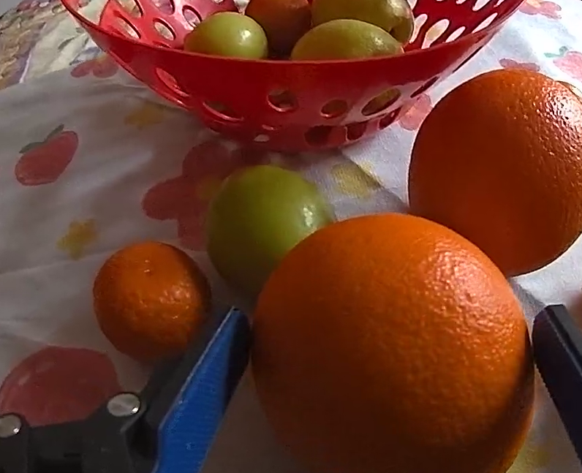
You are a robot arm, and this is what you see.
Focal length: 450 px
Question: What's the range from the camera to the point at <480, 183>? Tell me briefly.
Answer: From where the picture was taken, the point at <480, 183> is about 13.4 cm away.

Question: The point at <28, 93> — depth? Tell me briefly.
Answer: From where the picture was taken, the point at <28, 93> is about 29.8 cm away.

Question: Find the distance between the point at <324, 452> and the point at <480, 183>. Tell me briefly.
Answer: Taking depth into account, the point at <324, 452> and the point at <480, 183> are 9.5 cm apart.

